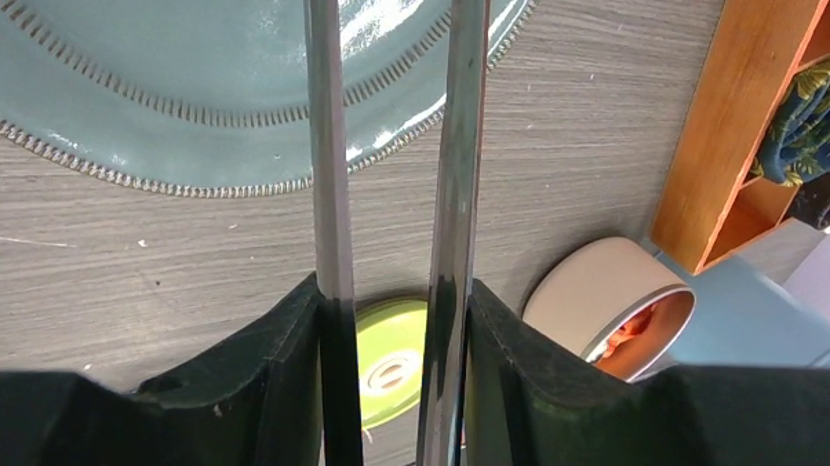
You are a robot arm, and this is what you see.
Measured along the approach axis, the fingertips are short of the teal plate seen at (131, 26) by 6.5 cm.
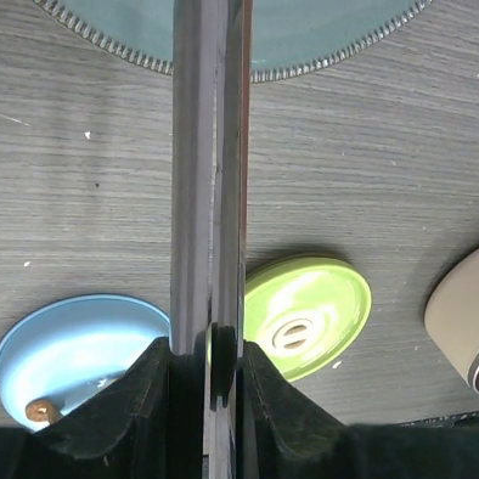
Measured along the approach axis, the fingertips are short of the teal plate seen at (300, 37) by 10.5 cm.
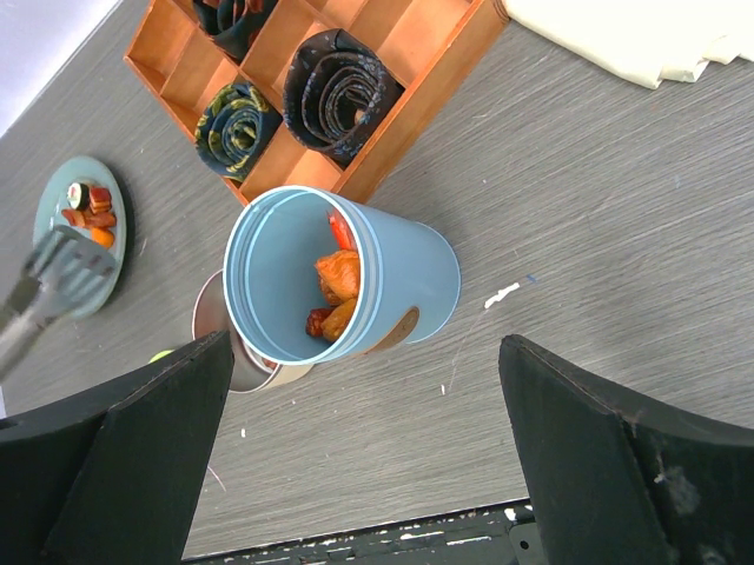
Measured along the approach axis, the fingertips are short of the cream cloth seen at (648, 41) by 23.2 cm.
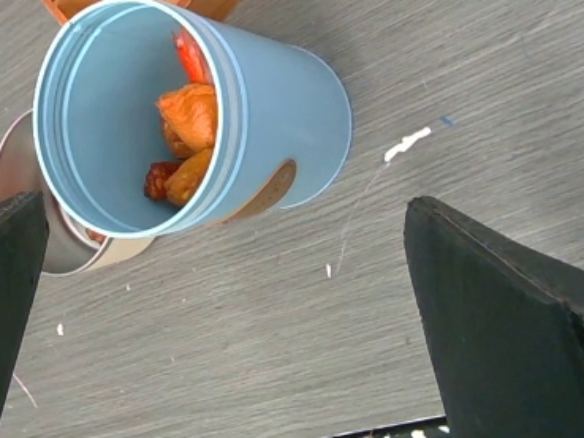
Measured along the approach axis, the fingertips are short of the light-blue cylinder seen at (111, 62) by 14.7 cm.
